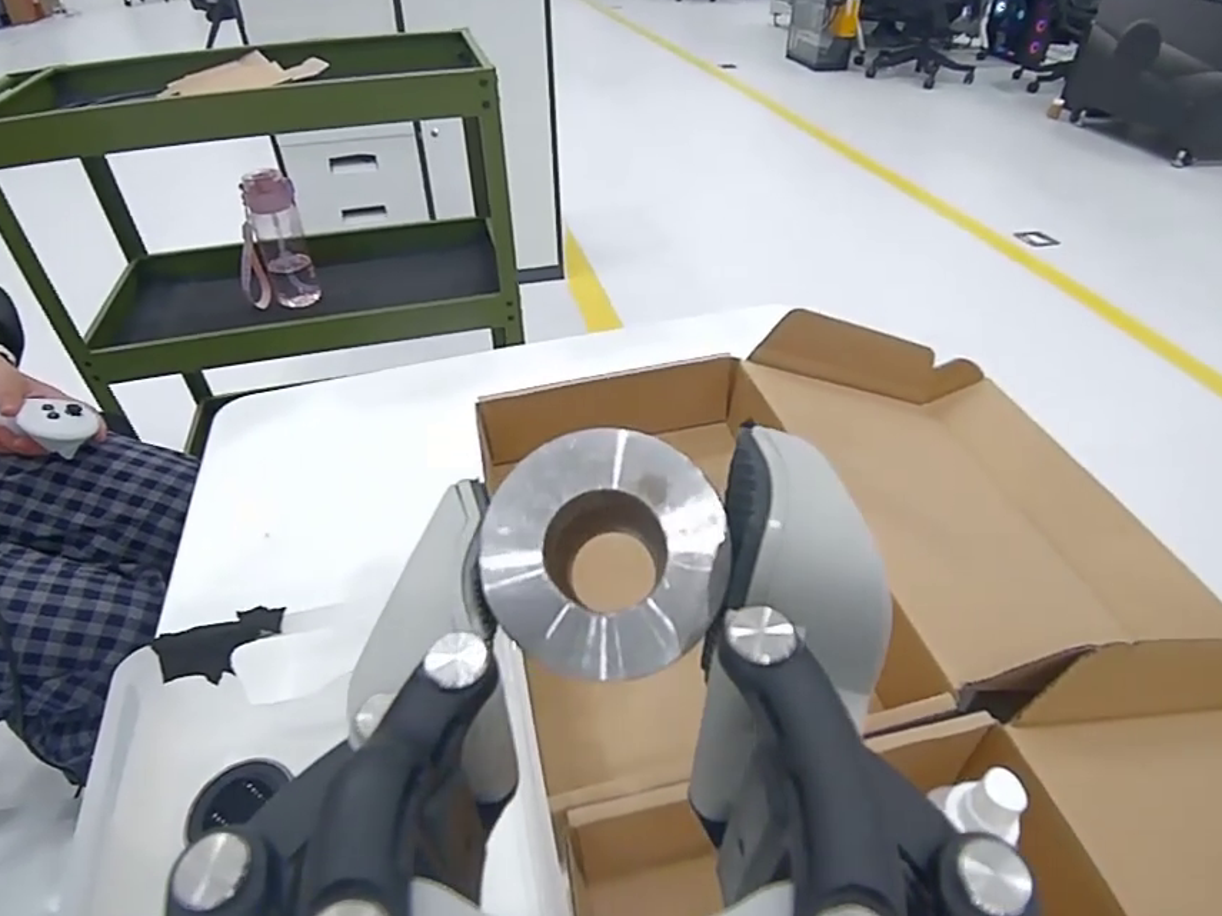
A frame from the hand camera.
**Question:** Width across the metal disc located at (589, 483), please. Report lengths in cm. Reply in plain English.
**Answer:** The physical width of the metal disc located at (589, 483) comes out to 3.7 cm.

**Question:** What depth does the camera see the metal disc located at (589, 483) at? Report lengths in cm. Reply in plain English.
**Answer:** As far as I can tell, the metal disc located at (589, 483) is 10.7 cm from the camera.

